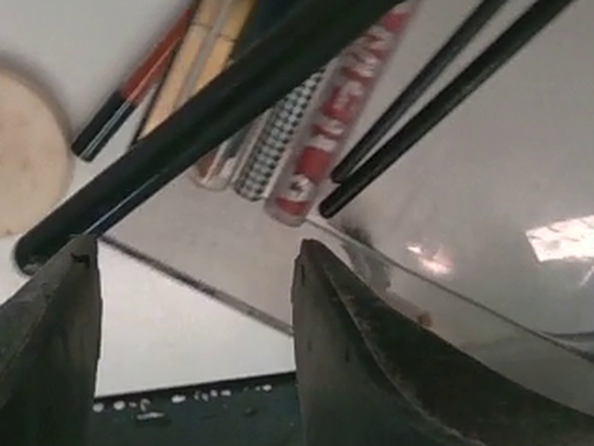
Q: How far is it from pixel (130, 137) over to pixel (338, 229), in cm?
A: Approx. 11.1 cm.
Q: Please estimate how far pixel (270, 332) lies from pixel (340, 135). (Unit: cm)
A: Approx. 21.1 cm.
Q: Determine whether pixel (158, 317) or pixel (360, 90) is closer to the camera.
A: Pixel (360, 90).
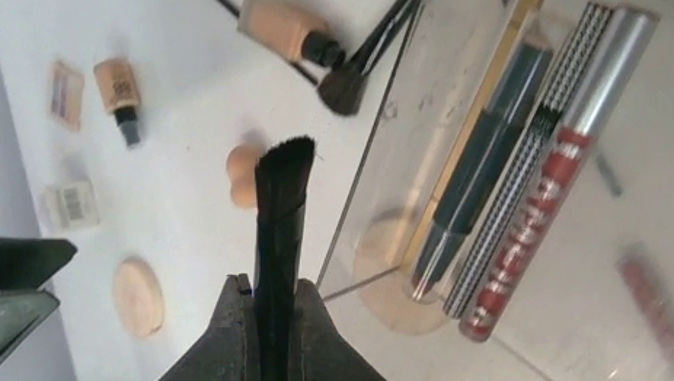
Q: How far is it from pixel (309, 125) over to pixel (115, 39), in cm?
A: Approx. 29.7 cm.
Q: Please estimate how far pixel (2, 213) lies from pixel (185, 332). (Unit: cm)
A: Approx. 43.0 cm.
Q: Determine whether pixel (115, 39) or pixel (2, 213) is closer to the camera.
A: Pixel (115, 39).
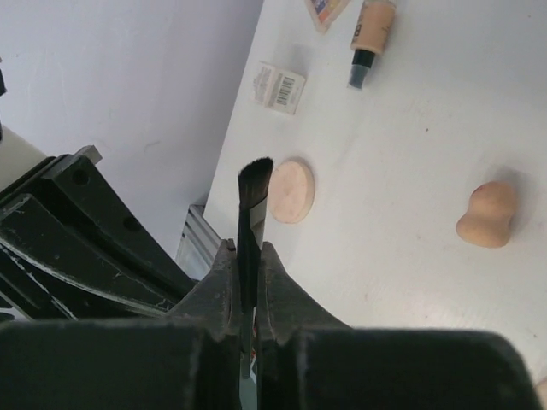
Q: How far is it from pixel (26, 155) over to pixel (544, 131), in cm?
A: Approx. 35.7 cm.
Q: Please estimate how far pixel (238, 140) lies from pixel (58, 243). (Unit: cm)
A: Approx. 53.6 cm.
Q: Determine whether pixel (58, 243) or pixel (102, 141) is closer to the camera.
A: Pixel (58, 243).
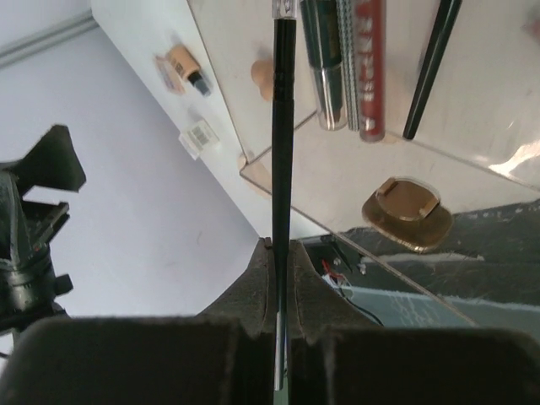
Q: How far is it from pixel (203, 73) over to pixel (502, 360), in cm?
A: Approx. 65.8 cm.
Q: Please estimate how far pixel (144, 299) lies from pixel (193, 278). (Unit: cm)
A: Approx. 12.6 cm.
Q: Determine whether pixel (144, 299) or pixel (203, 73) is closer to the camera.
A: Pixel (203, 73).
